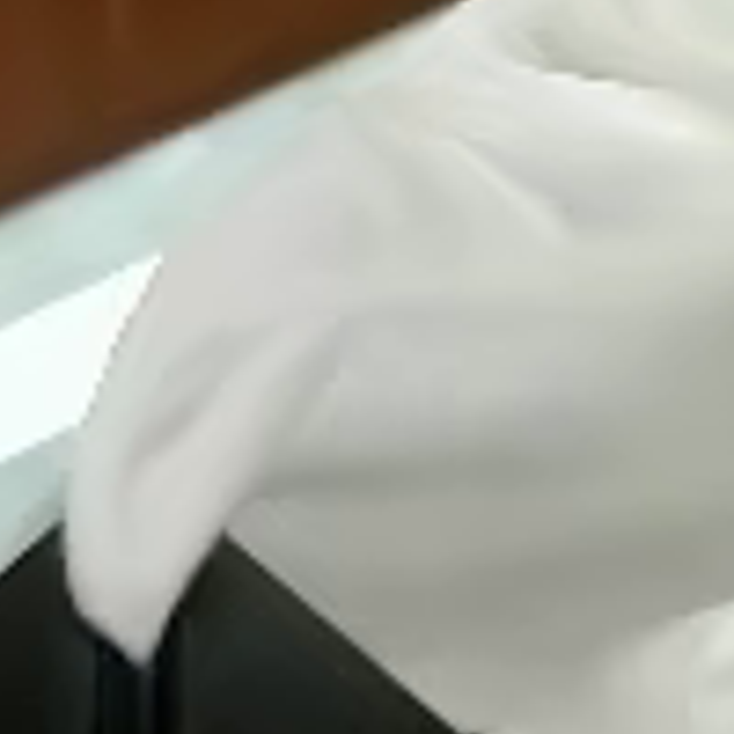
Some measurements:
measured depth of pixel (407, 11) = 43.3 inches
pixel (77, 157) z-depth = 38.9 inches
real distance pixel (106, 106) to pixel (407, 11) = 8.1 inches
